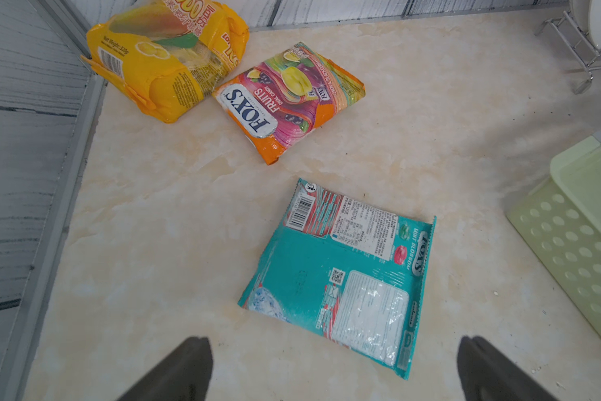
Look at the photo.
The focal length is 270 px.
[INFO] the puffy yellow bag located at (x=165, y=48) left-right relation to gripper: left
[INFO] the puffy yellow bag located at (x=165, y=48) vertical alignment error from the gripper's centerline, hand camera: 8.5 cm up
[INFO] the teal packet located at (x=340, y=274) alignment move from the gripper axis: 1.3 cm to the right / 9.2 cm down
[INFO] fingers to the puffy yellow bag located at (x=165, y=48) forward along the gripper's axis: 29.7 cm
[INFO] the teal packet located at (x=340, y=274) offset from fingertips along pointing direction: 13.1 cm
